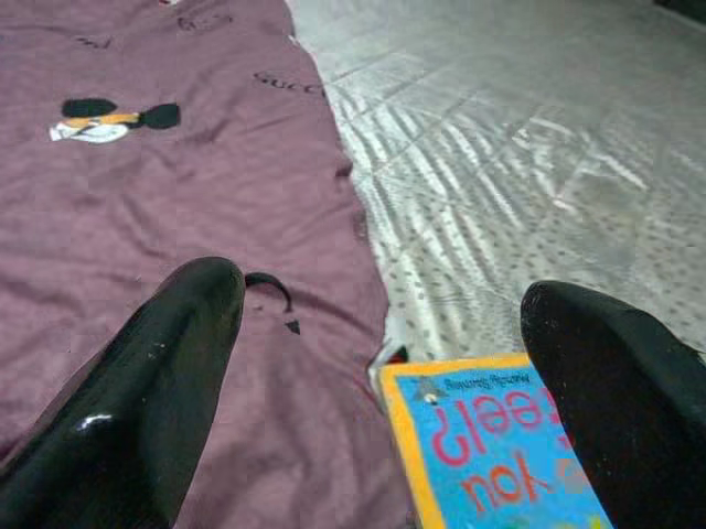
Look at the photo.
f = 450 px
In terms of distance from the camera, does the spot at pixel 324,43 exceed the spot at pixel 498,208?
A) No
B) Yes
B
Along the viewing direction, how far away is the spot at pixel 548,92?
A) 0.77 metres
B) 1.63 metres
A
Quick sanity check: the spot at pixel 278,299 more than 0.1 metres out from the camera?
A) No
B) Yes
B
which one is more distant the spot at pixel 473,136 or the spot at pixel 655,384
A) the spot at pixel 473,136
B) the spot at pixel 655,384
A
How far back from the lens is the spot at pixel 499,33?
A) 1.00 metres
B) 0.60 metres
C) 0.36 metres
A
